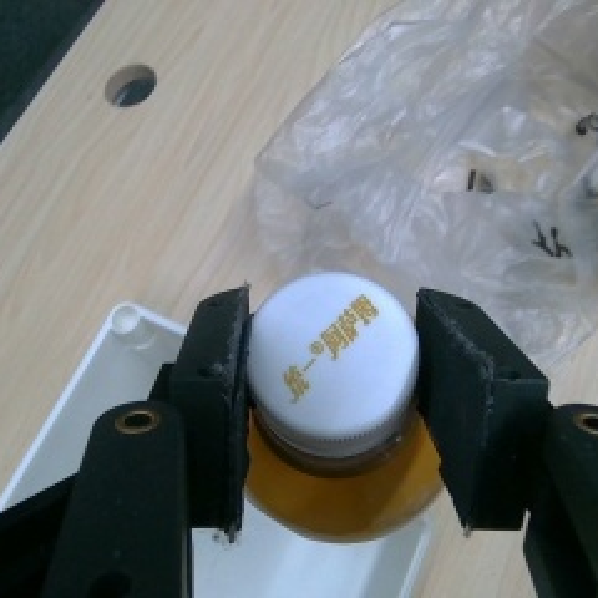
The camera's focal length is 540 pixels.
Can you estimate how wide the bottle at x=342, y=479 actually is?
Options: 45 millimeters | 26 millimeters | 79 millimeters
26 millimeters
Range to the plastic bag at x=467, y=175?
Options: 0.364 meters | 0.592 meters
0.364 meters
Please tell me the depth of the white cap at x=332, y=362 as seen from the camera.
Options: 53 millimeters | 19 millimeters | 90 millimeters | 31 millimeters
90 millimeters
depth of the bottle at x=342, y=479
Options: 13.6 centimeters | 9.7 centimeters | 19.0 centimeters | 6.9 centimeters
9.7 centimeters
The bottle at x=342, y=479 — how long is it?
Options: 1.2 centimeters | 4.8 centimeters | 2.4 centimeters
4.8 centimeters
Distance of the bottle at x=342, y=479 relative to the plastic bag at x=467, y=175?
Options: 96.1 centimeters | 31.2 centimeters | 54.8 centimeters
31.2 centimeters
